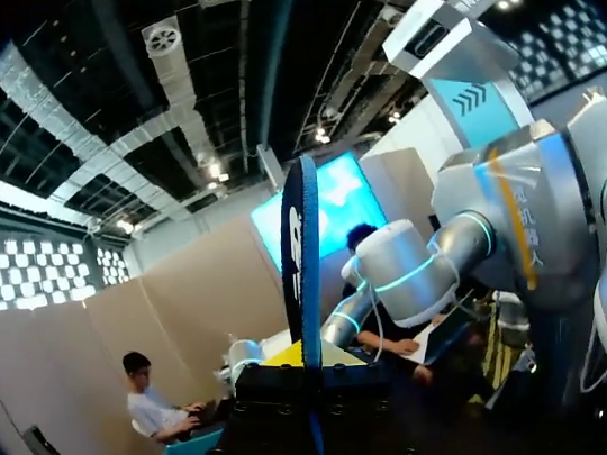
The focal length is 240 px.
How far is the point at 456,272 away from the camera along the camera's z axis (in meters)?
0.374

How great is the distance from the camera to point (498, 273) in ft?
1.379

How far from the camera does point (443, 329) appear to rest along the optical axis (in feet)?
2.705

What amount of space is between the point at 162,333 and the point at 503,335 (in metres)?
3.359

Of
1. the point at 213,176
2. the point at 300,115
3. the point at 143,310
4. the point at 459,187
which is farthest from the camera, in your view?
the point at 213,176

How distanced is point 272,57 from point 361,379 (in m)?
4.775

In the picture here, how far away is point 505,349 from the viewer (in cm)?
109.8

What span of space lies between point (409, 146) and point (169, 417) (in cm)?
405.7

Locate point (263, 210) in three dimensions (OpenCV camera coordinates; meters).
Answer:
(-0.353, -0.152, 2.088)

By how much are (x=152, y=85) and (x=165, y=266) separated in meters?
3.098

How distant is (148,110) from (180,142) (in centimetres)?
158.8

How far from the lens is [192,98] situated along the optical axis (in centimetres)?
344.3

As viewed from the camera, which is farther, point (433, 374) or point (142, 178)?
point (142, 178)

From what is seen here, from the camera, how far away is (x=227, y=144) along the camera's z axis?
6159 mm

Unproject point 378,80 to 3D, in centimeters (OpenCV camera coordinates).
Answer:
(193.5, -403.8, 531.4)

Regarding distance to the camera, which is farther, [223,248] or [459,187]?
[223,248]

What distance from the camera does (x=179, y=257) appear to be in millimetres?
2334

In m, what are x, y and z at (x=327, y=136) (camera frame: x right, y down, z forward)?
(0.739, -2.917, 7.180)

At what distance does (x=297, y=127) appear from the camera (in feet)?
21.144

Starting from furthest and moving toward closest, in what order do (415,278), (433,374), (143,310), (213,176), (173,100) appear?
(213,176), (173,100), (143,310), (433,374), (415,278)

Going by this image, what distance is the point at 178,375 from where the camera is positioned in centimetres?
205.3

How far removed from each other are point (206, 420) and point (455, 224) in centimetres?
183.7

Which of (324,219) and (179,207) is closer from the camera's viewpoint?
(324,219)
